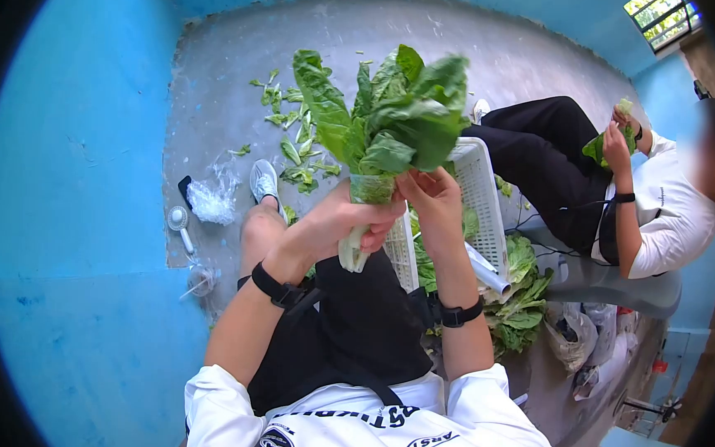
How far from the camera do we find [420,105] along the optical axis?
0.615 ft

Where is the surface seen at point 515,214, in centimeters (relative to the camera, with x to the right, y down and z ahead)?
(80.5, -4.3, 112.4)

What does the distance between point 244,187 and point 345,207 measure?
832mm

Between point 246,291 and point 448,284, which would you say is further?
point 448,284

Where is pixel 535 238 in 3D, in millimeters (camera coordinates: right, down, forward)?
(699, 62, 824)

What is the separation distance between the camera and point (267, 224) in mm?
453

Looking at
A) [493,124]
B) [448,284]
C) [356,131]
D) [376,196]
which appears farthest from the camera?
[493,124]

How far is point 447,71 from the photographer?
0.200m

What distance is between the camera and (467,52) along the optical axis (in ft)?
3.877

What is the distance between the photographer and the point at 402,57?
9.89 inches

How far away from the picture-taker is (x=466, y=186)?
0.941 metres

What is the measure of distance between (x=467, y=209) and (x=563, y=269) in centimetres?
86.8

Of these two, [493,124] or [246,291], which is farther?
[493,124]

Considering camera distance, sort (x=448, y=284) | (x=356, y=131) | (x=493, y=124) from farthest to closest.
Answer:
(x=493, y=124) → (x=448, y=284) → (x=356, y=131)

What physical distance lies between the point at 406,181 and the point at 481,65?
1452 mm

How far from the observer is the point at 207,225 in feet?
2.949

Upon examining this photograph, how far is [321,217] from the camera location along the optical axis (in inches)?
10.55

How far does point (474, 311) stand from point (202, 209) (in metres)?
0.941

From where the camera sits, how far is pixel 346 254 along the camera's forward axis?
11.55 inches

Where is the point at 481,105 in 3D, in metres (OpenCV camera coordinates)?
(0.626, -0.603, 1.081)

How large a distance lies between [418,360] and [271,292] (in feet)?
1.065

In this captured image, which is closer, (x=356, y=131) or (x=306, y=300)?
(x=356, y=131)

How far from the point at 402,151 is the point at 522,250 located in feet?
2.712
